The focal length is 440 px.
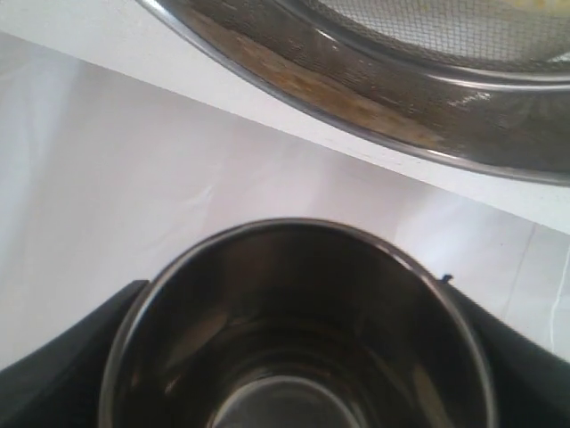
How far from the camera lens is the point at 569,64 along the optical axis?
0.173 m

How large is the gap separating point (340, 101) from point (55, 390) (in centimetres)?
16.8

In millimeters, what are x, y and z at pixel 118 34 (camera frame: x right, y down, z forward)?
(-152, -147, 406)

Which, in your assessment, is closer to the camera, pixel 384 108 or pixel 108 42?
pixel 384 108

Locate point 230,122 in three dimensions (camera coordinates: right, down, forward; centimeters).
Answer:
(-7.2, -9.7, 59.0)

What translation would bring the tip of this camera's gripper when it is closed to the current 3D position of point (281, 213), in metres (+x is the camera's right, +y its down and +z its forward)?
(-0.004, -0.007, 0.453)

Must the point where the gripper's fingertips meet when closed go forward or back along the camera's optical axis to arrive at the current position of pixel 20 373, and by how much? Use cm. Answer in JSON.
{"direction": "back", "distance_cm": 4.9}

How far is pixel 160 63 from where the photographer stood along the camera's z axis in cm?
44.5

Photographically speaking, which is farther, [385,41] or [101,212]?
[101,212]

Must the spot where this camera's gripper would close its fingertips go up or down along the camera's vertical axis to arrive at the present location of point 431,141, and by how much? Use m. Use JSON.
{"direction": "up", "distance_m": 0.055}

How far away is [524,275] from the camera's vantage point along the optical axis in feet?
1.815

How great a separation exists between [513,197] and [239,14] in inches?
13.23

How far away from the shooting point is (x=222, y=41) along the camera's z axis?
19.0cm

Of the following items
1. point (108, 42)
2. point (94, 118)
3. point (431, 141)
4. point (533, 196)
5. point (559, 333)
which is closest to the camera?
point (431, 141)

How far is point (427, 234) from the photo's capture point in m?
0.561

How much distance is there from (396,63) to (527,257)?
45.3 centimetres

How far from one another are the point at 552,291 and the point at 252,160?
0.412 meters

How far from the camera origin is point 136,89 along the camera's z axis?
0.606 meters

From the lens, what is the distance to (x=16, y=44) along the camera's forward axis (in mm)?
624

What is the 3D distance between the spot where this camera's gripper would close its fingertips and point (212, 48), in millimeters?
121

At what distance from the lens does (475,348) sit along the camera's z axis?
8.4 cm

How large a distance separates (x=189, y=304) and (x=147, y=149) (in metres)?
0.526

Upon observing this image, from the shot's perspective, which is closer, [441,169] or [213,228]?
[441,169]

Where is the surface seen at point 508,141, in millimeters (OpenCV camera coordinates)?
(90, -21, 178)

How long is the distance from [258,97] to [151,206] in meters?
0.243

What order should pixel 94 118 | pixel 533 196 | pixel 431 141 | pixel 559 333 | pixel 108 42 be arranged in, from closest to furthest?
1. pixel 431 141
2. pixel 533 196
3. pixel 108 42
4. pixel 559 333
5. pixel 94 118

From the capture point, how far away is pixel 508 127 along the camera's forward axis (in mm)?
180
